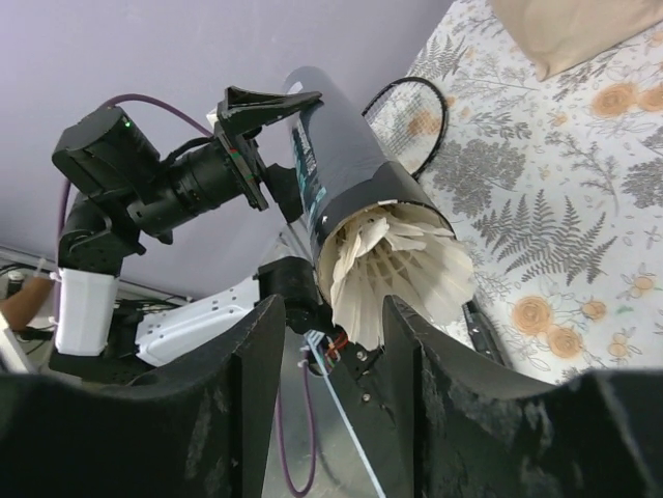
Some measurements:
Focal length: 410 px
**Question:** The white shuttlecock left of the gripper?
**Answer:** nope

**Question:** What's the approach-axis offset to the white shuttlecock from the fingertips, in cm? Number only.
**Answer:** 3.3

